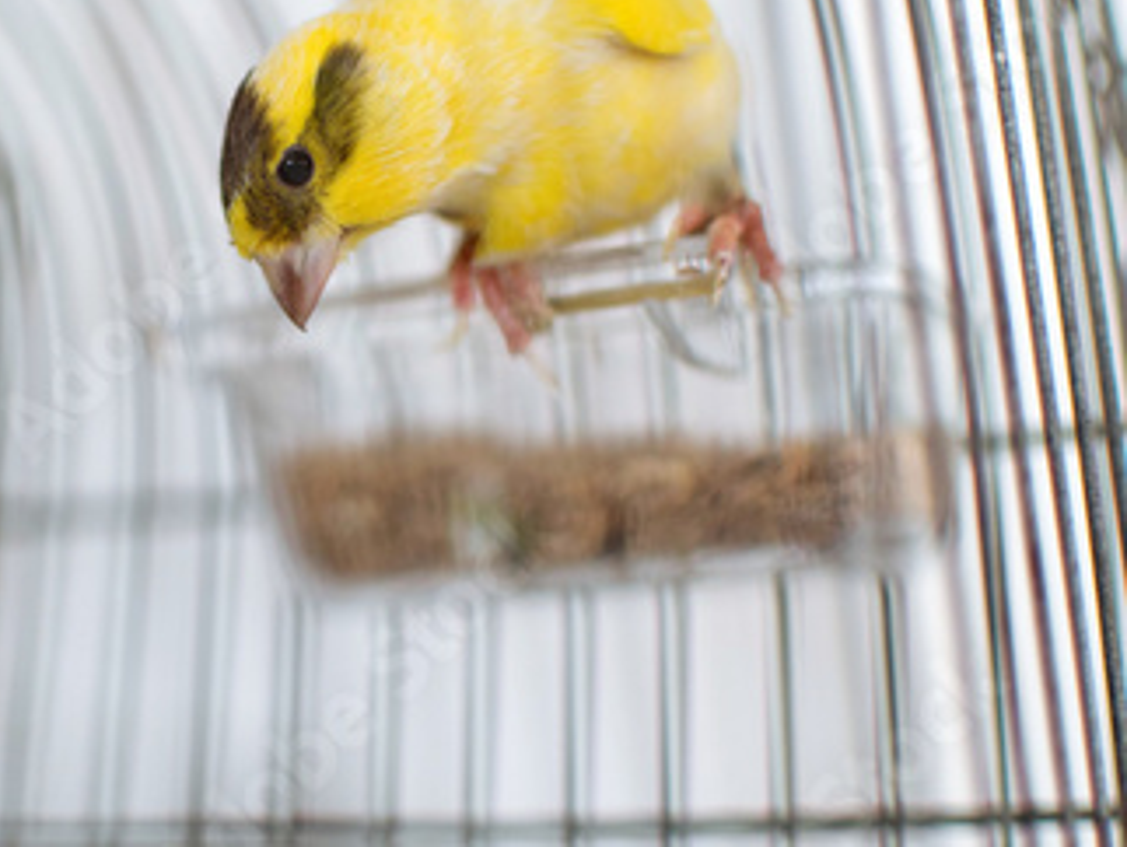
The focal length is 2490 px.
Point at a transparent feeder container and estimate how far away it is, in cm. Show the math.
Pixel: (600, 428)
Opposite edges: (243, 435), (950, 414)
Span in pixels = sqrt((950 - 243)^2 + (435 - 414)^2) = 707 px
Physical span: about 12.0 cm
Distance = focal length * physical span / span in pixels = 2490 * 12.0 / 707 = 42.3 cm
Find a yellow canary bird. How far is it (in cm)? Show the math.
Pixel: (495, 124)
Opposite edges: (222, 166), (733, 82)
Span in pixels = sqrt((733 - 222)^2 + (166 - 82)^2) = 518 px
Physical span: about 7.0 cm
Distance = focal length * physical span / span in pixels = 2490 * 7.0 / 518 = 33.6 cm
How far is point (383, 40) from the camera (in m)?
0.33
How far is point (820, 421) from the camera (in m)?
0.40
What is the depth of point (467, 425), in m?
0.43
